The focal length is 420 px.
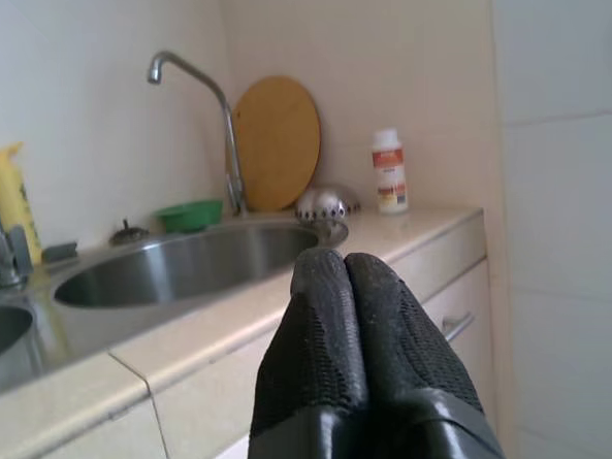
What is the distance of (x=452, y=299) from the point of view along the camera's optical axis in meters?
0.553

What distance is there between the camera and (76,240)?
76.8 cm

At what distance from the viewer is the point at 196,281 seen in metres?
0.770

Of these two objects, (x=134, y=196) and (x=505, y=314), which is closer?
(x=505, y=314)

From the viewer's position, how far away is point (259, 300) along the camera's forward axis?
38.6 centimetres

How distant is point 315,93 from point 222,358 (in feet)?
2.055

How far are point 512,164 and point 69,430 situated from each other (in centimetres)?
60.4

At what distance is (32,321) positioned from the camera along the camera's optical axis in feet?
1.481

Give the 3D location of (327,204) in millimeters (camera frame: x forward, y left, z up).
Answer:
(727, -37, 43)

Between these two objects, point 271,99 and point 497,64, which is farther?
point 271,99

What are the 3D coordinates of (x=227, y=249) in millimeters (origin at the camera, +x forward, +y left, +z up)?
(783, 146, -36)

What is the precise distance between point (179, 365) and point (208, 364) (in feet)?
0.065

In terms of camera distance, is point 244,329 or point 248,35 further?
point 248,35

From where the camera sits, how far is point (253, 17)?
2.845ft

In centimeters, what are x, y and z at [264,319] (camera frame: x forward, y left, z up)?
(34.3, 3.4, -7.3)

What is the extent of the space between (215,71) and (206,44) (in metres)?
0.058

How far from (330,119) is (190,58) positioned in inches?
13.66

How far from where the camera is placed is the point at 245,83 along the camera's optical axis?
3.066 feet

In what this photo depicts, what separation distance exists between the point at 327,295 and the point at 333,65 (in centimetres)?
77.0

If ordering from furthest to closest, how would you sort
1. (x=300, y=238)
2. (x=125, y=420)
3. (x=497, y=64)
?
(x=300, y=238)
(x=497, y=64)
(x=125, y=420)

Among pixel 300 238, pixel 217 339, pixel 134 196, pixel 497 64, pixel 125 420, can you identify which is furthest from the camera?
pixel 134 196

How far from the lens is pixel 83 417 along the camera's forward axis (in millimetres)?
246

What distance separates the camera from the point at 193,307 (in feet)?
1.289
